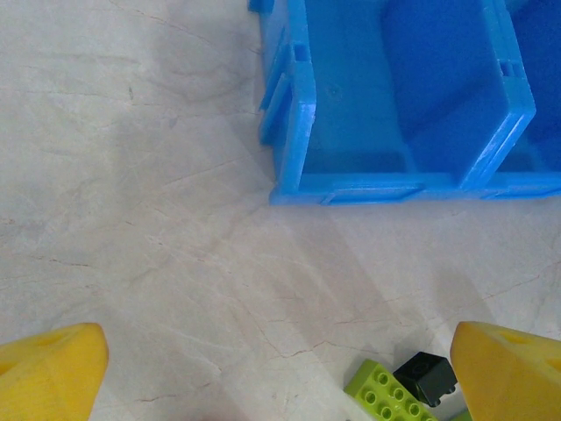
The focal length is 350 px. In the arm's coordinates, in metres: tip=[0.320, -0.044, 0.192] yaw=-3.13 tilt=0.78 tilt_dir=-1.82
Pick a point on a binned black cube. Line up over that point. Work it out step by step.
Binned black cube: pixel (427, 374)
Where the gripper would land: (221, 325)
Gap right in the picture ≈ 0.147 m
Gap up in the picture ≈ -0.036 m
Picture right, in the arm's axes = (cos(yaw), sin(yaw)) = (cos(-3.13), sin(-3.13)) = (-1.000, -0.012)
Picture up, in the arm's axes = (-sin(yaw), cos(yaw)) = (0.012, -1.000)
Move = gap right × picture right + gap up × picture up = 0.147 × (-1.000, -0.012) + (-0.036) × (0.012, -1.000) = (-0.147, 0.034) m
Target = tip + move = (0.320, -0.044) + (-0.147, 0.034) = (0.173, -0.010) m
Length of the move = √((-0.147)² + 0.034²) = 0.151 m
Lined up before the move (within 0.02 m)? 0.151 ≥ 0.02, so no
